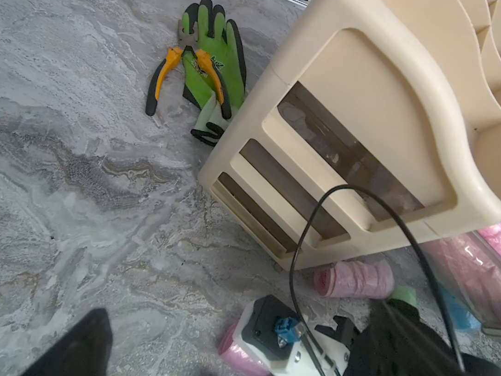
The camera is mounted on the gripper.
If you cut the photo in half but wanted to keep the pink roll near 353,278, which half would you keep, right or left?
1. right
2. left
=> 1
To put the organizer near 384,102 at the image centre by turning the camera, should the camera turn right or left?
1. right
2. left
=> 1
